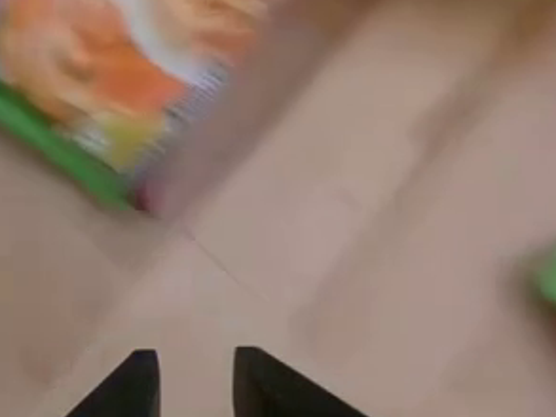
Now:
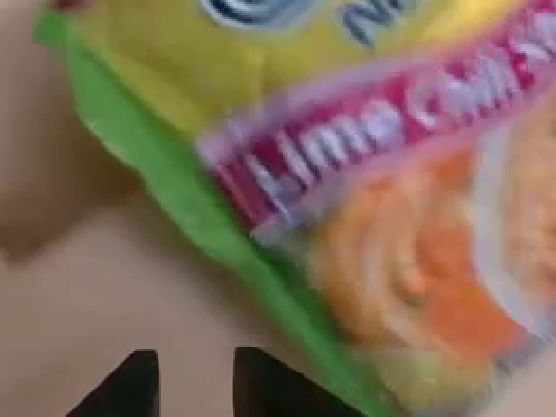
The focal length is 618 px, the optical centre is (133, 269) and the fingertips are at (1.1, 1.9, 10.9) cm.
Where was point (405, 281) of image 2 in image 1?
[71, 62]
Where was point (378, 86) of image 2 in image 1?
out of view
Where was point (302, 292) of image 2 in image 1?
[3, 92]
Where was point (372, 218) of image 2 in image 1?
[32, 16]
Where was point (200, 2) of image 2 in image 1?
out of view
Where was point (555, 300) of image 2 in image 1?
[209, 55]
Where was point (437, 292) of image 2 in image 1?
[102, 66]
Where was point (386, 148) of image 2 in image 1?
out of view
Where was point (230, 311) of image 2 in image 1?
out of view
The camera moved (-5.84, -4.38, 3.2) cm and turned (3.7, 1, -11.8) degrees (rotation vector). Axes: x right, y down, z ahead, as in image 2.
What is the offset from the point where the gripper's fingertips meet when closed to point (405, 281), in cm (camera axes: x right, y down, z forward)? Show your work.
Same point in image 1: (71, 62)
Lens distortion: small
With the camera's turn undone = (71, 62) rotated by (-3.7, -1, 11.8) degrees = (100, 96)
Disparity in x = 100 - 405 = -305 px
Pixels from centre = 100 - 133 = -33 px
Depth = (focal length · move right - pixels from centre · move ahead) / disparity = (618 · (-5.84) - (-33) · 3.2) / (-305) = (-3609.12 - (-105.6)) / (-305) = -3503.52 / (-305) = 11.5 cm
Right of the camera = (x - centre x) · depth / focal length = (405 - 133) · 11.5 / 618 = 5.1 cm
Down from the camera = (y - centre y) · depth / focal length = (281 - 269) · 11.5 / 618 = 0.2 cm
From the fingertips = (right, down, depth) - fingertips = (5.1, 0.2, 11.5) - (1.1, 1.9, 10.9) = (4.0, -1.7, 0.6) cm
Would the fingertips close on that exact spot? maybe
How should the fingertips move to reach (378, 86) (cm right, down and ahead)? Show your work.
Same point in image 1: out of view, so can't triangulate
Depth ≈ 11.2 cm
Right of the camera = (x - centre x) · depth / focal length = (378 - 133) · 11.2 / 618 = 4.4 cm
Down from the camera = (y - centre y) · depth / focal length = (86 - 269) · 11.2 / 618 = -3.3 cm
From the fingertips = (right, down, depth) - fingertips = (4.4, -3.3, 11.2) - (1.1, 1.9, 10.9) = (3.3, -5.2, 0.3) cm
Would the fingertips close on that exact spot? no
